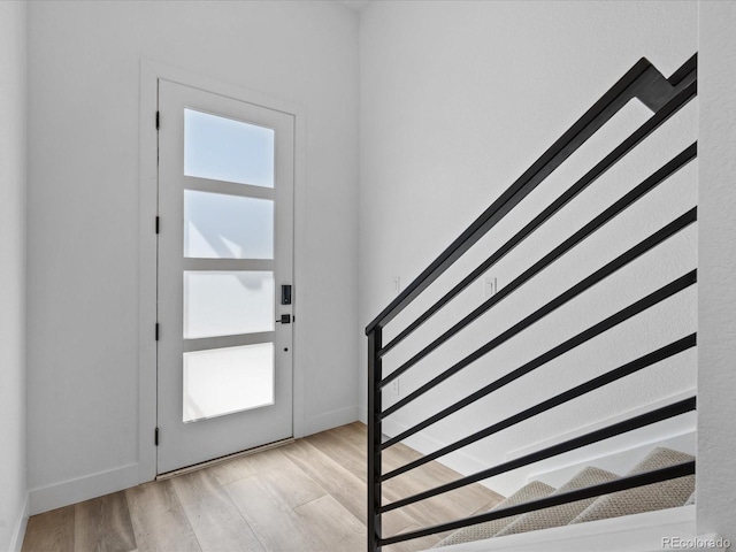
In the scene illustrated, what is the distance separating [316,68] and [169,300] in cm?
191

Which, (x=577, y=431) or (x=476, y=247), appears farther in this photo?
(x=476, y=247)

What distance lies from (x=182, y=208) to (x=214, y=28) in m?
1.14

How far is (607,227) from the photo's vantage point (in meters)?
1.71

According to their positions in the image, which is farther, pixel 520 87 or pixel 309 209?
pixel 309 209

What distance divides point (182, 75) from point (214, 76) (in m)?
0.20

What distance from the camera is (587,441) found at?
0.72 metres

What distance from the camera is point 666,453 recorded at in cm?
140

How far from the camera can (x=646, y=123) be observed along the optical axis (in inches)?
24.2

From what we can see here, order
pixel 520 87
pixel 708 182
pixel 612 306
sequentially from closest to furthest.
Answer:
pixel 708 182, pixel 612 306, pixel 520 87

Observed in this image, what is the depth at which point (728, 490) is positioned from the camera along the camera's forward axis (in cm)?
50

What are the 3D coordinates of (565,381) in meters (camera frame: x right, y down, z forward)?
(0.91, 0.49, 1.89)

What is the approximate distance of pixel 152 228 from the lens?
229 cm

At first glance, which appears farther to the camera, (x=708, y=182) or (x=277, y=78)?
(x=277, y=78)

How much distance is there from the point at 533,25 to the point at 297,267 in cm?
194

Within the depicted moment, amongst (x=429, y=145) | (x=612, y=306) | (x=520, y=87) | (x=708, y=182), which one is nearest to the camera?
(x=708, y=182)

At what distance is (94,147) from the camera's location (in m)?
2.13

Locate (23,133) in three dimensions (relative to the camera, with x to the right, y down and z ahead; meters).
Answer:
(-1.60, -0.66, 1.90)

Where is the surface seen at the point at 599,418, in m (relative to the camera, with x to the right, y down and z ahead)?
(1.00, 0.61, 1.76)

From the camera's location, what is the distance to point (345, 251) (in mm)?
3111

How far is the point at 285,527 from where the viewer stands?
190cm

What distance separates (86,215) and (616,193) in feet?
8.30

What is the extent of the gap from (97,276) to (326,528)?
67.5 inches
